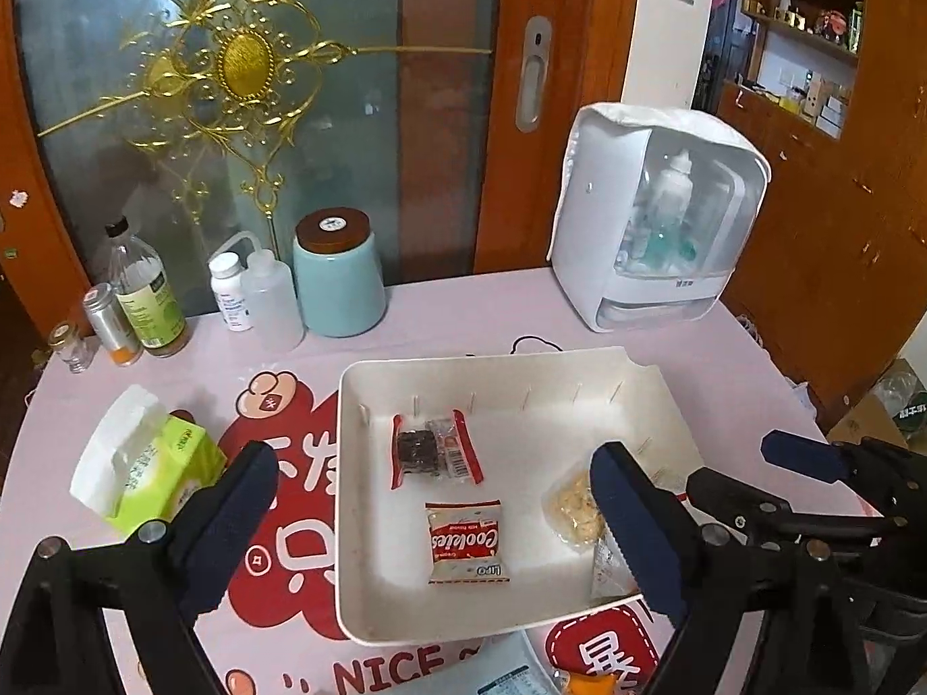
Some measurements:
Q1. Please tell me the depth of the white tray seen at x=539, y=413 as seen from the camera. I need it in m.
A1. 0.448 m

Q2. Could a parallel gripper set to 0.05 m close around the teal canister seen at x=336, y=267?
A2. No

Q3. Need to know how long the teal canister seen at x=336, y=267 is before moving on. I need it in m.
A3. 0.160 m

